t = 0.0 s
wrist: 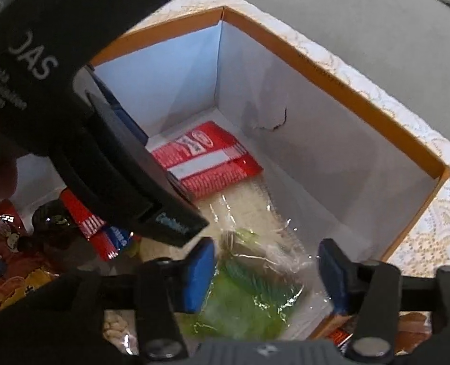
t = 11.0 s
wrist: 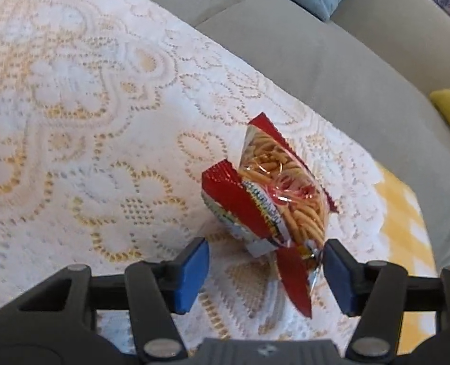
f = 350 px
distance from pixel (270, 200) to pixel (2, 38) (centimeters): 20.5
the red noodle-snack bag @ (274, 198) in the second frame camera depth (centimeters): 16.3
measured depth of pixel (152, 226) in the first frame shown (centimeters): 13.0
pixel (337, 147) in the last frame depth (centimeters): 33.7
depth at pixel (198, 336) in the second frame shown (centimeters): 14.2
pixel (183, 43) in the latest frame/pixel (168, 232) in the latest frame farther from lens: pixel (183, 43) in the latest frame
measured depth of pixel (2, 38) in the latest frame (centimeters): 19.1
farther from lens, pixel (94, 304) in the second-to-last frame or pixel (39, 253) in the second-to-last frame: pixel (39, 253) in the second-to-last frame
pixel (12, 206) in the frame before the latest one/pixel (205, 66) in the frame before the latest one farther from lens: pixel (205, 66) in the frame before the latest one
